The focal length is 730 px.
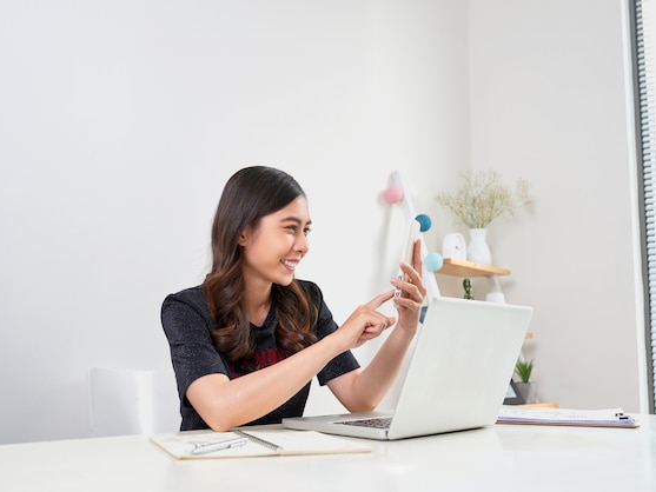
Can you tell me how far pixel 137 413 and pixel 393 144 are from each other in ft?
5.57

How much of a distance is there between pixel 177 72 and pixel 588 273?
1.94 m

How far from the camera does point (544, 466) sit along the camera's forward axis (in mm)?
869

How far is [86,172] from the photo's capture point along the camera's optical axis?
1920 millimetres

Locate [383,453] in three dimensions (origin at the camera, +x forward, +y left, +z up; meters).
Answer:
(0.96, -0.07, -0.27)

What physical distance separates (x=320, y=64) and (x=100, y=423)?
153 centimetres

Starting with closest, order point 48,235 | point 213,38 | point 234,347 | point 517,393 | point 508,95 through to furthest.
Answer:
point 234,347
point 48,235
point 213,38
point 517,393
point 508,95

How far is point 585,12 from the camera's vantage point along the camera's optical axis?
327cm

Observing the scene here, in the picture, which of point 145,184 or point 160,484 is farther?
point 145,184

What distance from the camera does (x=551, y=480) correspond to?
2.57 feet

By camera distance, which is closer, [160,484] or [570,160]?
[160,484]

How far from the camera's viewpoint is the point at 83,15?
1952 mm

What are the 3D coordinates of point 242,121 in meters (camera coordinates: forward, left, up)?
(2.38, 0.28, 0.40)

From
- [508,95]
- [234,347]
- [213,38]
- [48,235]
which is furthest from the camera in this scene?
[508,95]

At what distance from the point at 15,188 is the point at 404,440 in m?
1.20

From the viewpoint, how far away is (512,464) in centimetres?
89

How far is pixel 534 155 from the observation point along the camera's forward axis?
132 inches

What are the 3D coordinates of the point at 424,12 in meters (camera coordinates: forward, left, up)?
(3.30, -0.44, 1.05)

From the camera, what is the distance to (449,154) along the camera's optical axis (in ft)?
11.1

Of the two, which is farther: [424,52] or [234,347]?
[424,52]

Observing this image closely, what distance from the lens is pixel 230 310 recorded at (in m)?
1.55

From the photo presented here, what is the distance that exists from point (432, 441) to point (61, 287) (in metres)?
1.14

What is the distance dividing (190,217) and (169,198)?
0.09 meters
